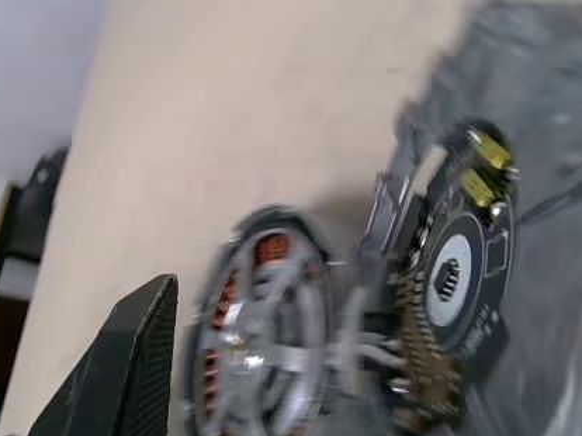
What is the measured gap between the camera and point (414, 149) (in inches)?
5.25

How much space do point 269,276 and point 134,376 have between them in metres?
0.104

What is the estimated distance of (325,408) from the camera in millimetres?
129

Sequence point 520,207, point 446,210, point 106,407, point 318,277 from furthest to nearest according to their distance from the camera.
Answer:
point 318,277, point 446,210, point 520,207, point 106,407

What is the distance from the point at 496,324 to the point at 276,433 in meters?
0.080

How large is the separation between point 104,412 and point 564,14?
90 millimetres

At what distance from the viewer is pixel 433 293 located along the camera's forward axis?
111 millimetres

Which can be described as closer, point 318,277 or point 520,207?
point 520,207

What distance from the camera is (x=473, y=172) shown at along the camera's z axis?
106 mm

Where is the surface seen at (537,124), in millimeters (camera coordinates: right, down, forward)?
(37, -14, 87)

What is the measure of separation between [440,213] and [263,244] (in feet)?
0.256

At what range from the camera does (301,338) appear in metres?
0.151

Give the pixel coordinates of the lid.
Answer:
(503,284)

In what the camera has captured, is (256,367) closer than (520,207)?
No

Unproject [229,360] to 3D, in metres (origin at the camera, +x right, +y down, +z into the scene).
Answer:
(-0.020, 0.046, 0.177)

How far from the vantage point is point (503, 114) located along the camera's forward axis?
0.099 metres

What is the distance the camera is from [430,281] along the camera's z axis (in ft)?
0.370

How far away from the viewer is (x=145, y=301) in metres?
0.091
